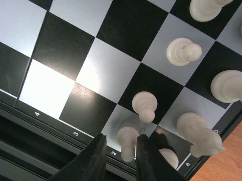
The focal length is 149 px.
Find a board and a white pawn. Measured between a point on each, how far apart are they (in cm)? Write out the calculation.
Board: pixel (107, 69), depth: about 9.4 cm
White pawn: pixel (128, 140), depth: about 9.4 cm
Offset in the image plane: about 4.7 cm
Depth offset = 9.4 - 9.4 = 0.0 cm
Straight-line distance = sqrt(offset in the image plane^2 + depth offset^2) = sqrt(4.7^2 + 0.0^2) = 4.7 cm
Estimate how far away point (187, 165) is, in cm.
10.9
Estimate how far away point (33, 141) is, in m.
0.14
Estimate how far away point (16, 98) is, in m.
0.10
